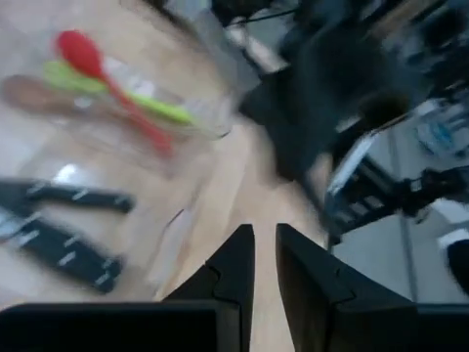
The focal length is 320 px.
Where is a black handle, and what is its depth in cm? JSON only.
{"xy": [60, 248], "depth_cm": 28.0}
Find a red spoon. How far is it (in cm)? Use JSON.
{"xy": [77, 49], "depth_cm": 38.3}
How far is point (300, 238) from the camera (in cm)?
9.2
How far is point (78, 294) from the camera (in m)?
0.288
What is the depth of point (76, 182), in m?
0.336
